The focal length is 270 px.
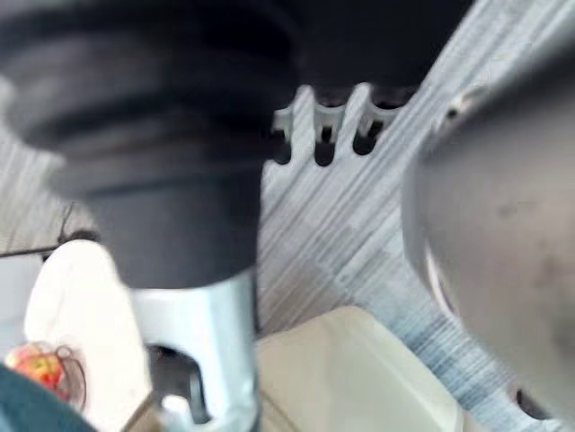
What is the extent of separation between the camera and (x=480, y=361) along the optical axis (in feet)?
1.718

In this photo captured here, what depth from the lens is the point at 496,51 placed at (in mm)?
556

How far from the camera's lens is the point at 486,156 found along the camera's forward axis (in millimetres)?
79

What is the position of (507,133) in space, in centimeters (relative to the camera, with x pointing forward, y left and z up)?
(7.5, -6.3, 2.6)

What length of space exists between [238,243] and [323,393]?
0.285 meters

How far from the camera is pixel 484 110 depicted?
91 mm

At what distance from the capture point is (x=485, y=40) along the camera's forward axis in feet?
1.856

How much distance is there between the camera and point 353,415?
278 millimetres

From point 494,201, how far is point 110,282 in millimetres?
694

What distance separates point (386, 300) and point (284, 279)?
26.6 cm

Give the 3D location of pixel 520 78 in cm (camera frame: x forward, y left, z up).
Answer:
(8.8, -8.0, 4.9)

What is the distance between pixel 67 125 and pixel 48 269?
93.2cm

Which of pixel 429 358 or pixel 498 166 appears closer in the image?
pixel 498 166

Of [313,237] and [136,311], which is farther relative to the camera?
[313,237]

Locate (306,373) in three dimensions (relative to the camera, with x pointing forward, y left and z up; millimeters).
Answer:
(284, -28, -154)

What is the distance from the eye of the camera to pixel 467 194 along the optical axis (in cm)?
8.3

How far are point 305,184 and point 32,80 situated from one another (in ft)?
2.332

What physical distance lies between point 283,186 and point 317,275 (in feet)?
0.873

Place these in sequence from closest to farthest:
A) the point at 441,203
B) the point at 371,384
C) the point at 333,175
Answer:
the point at 441,203, the point at 371,384, the point at 333,175

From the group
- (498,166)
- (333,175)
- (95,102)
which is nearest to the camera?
(95,102)

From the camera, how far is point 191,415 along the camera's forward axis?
0.048 m

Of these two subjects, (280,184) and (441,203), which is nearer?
(441,203)

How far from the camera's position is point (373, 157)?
25.92 inches
